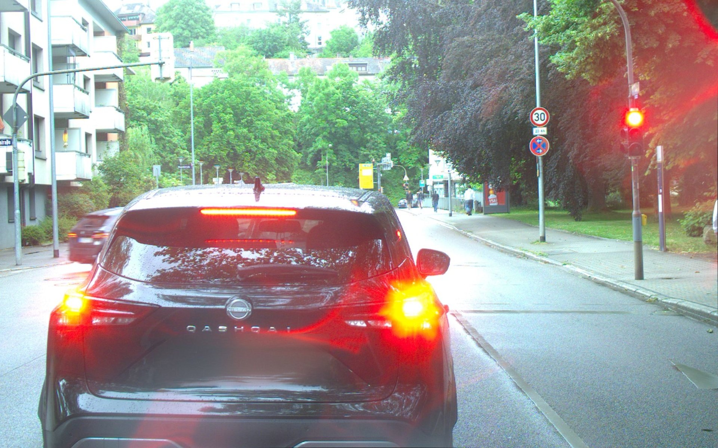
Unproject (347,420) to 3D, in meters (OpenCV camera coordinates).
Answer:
(-0.04, 0.80, 5.14)

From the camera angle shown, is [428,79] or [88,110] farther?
[428,79]

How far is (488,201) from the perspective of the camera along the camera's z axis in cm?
7948

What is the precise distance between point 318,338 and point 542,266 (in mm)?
24114

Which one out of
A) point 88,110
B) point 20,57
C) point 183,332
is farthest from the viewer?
point 88,110

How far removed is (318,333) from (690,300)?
49.3 ft

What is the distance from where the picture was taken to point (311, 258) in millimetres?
5164

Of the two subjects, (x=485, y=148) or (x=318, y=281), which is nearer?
(x=318, y=281)

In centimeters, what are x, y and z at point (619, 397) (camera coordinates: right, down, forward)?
(208, 140, 1013)

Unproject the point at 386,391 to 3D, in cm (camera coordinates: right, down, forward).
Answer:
(12, 69, 515)

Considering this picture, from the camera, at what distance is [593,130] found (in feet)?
173

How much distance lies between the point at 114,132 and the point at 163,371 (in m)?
66.2

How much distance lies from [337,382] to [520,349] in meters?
8.56

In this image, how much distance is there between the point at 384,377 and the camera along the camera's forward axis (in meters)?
5.16

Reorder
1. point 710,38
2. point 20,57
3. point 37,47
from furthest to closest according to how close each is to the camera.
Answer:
point 37,47, point 20,57, point 710,38

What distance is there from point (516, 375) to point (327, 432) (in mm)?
6680

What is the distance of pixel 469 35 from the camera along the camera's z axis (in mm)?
57144

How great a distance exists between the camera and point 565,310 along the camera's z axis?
59.9 ft

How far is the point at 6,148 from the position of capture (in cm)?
3926

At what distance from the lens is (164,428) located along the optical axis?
5125mm

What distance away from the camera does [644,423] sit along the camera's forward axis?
898 cm

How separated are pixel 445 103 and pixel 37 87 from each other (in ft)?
72.7

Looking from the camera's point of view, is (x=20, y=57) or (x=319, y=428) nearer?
(x=319, y=428)
